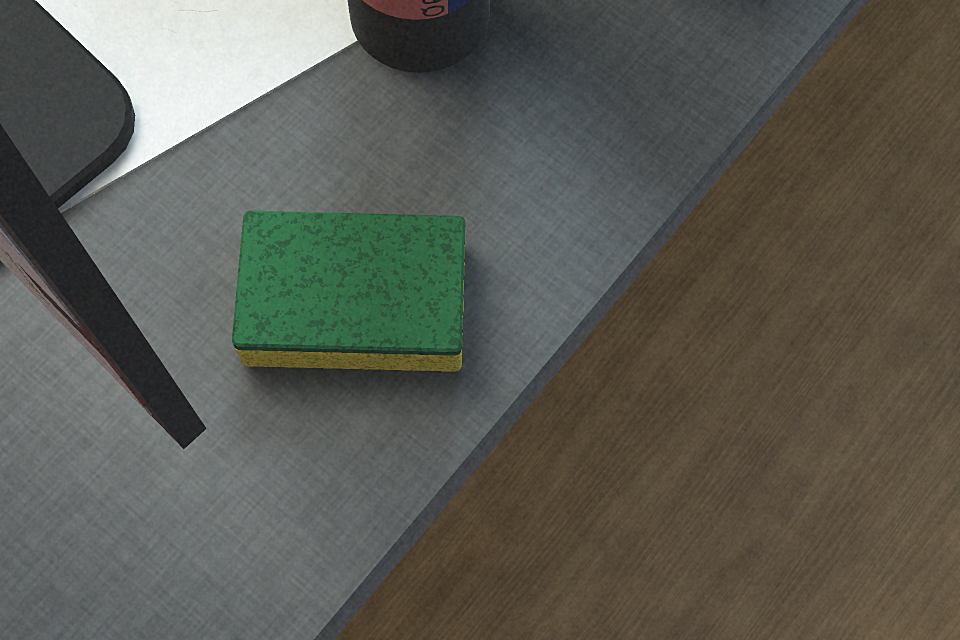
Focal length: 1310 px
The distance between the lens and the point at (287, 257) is 496 mm.
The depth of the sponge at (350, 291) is 491 mm.
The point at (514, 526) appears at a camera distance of 1121 mm.
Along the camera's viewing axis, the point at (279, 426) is 500 mm out.
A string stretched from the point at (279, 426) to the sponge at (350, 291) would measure 59 mm.
